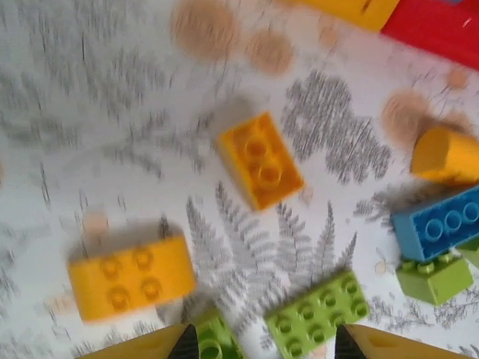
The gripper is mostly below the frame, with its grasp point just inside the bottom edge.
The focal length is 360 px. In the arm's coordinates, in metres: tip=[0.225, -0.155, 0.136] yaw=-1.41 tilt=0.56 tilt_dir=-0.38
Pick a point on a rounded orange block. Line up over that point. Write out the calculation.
Rounded orange block: at (131, 277)
Going straight down, the gripper lands at: (202, 274)
Offset right in the picture ~ -0.039 m
Offset up in the picture ~ 0.003 m
Picture right, in the arm's axes = (cos(yaw), sin(yaw)) = (cos(-1.41), sin(-1.41)) = (0.160, -0.987)
Picture up, in the arm's axes = (-sin(yaw), cos(yaw)) = (0.987, 0.160)
Move = offset right * picture right + offset up * picture up = -0.039 * (0.160, -0.987) + 0.003 * (0.987, 0.160) = (-0.003, 0.039) m
Target = tip + move = (0.225, -0.155) + (-0.003, 0.039) = (0.222, -0.116) m
Length of the move = sqrt((-0.003)**2 + 0.039**2) = 0.039 m
Lined up already (within 0.02 m)? 0.039 >= 0.02, so no
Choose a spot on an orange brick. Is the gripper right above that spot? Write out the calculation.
Orange brick: at (259, 173)
Going straight down, the gripper lands at: (202, 274)
Offset right in the picture ~ 0.029 m
Offset up in the picture ~ 0.057 m
Picture right, in the arm's axes = (cos(yaw), sin(yaw)) = (cos(-1.41), sin(-1.41)) = (0.160, -0.987)
Picture up, in the arm's axes = (-sin(yaw), cos(yaw)) = (0.987, 0.160)
Move = offset right * picture right + offset up * picture up = 0.029 * (0.160, -0.987) + 0.057 * (0.987, 0.160) = (0.061, -0.020) m
Target = tip + move = (0.225, -0.155) + (0.061, -0.020) = (0.286, -0.175) m
Length of the move = sqrt(0.061**2 + (-0.020)**2) = 0.064 m
Lined up (within 0.02 m)? 0.064 >= 0.02, so no
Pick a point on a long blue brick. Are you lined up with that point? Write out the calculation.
Long blue brick: at (443, 221)
Going straight down, the gripper lands at: (202, 274)
Offset right in the picture ~ 0.151 m
Offset up in the picture ~ 0.028 m
Picture right, in the arm's axes = (cos(yaw), sin(yaw)) = (cos(-1.41), sin(-1.41)) = (0.160, -0.987)
Picture up, in the arm's axes = (-sin(yaw), cos(yaw)) = (0.987, 0.160)
Move = offset right * picture right + offset up * picture up = 0.151 * (0.160, -0.987) + 0.028 * (0.987, 0.160) = (0.052, -0.145) m
Target = tip + move = (0.225, -0.155) + (0.052, -0.145) = (0.277, -0.300) m
Length of the move = sqrt(0.052**2 + (-0.145)**2) = 0.154 m
Lined up (within 0.02 m)? 0.154 >= 0.02, so no
